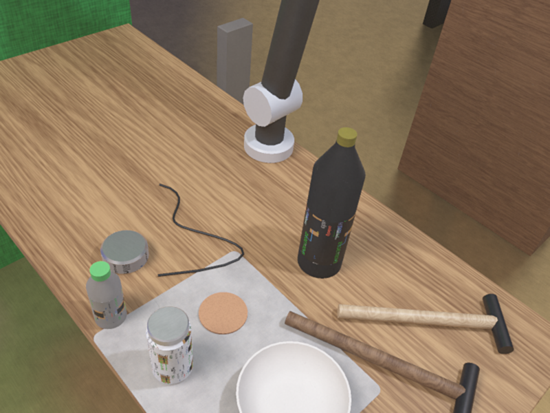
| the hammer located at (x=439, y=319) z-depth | 943 mm |
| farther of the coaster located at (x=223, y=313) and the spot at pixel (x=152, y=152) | The spot at pixel (x=152, y=152) |
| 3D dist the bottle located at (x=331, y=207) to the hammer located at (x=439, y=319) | 286 mm |
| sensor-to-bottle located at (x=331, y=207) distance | 882 mm |
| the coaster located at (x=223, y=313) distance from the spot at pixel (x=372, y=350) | 264 mm |
